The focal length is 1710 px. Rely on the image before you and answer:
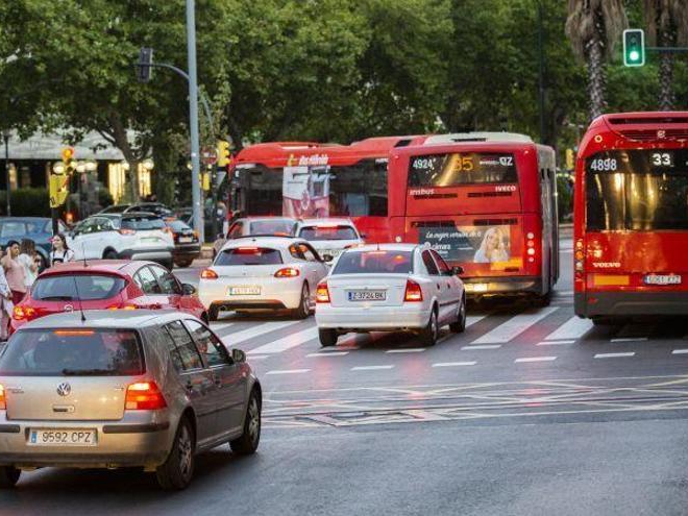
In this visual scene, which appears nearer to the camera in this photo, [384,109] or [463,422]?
[463,422]

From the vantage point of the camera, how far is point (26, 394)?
1238 centimetres

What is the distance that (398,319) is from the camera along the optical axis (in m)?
24.5

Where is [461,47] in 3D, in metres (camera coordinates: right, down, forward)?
(5.29, -9.49, 76.97)

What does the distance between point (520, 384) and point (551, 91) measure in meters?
60.0

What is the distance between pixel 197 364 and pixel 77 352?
3.80 feet

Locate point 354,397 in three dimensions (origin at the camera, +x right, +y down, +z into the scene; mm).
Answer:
(120, 1531, 18692)

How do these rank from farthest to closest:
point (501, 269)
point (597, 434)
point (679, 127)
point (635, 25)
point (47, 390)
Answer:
point (635, 25) > point (501, 269) > point (679, 127) > point (597, 434) > point (47, 390)

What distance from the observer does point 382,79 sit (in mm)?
76664

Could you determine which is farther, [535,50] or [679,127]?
[535,50]

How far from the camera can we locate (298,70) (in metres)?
69.4

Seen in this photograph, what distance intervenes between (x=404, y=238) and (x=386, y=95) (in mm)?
46754

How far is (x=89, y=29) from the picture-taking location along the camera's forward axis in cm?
6176

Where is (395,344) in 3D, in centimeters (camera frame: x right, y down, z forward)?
(78, 130, 2566)

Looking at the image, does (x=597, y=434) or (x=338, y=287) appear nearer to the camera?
(x=597, y=434)

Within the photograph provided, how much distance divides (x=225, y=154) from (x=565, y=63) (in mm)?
25497

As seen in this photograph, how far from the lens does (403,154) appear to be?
102 feet

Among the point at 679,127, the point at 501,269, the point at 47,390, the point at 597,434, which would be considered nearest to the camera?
the point at 47,390

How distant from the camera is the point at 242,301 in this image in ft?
97.9

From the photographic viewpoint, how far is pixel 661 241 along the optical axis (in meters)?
24.6

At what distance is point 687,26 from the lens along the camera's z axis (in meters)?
50.4

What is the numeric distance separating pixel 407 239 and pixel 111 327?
1841 centimetres

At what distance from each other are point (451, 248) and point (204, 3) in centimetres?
3693
